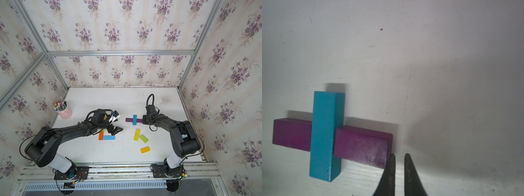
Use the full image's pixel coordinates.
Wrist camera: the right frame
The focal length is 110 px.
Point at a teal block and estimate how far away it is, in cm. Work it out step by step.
Position in the image: (324, 135)
Edges: (324, 180), (329, 92)
Apparent size = √((329 - 324)² + (180 - 92)²) = 88 px
Real size ≈ 8.9 cm
Distance = focal length · real size / apparent size = 110 · 8.9 / 88 = 11.1 cm
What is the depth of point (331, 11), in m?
0.137
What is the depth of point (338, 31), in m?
0.133
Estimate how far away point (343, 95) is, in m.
0.126
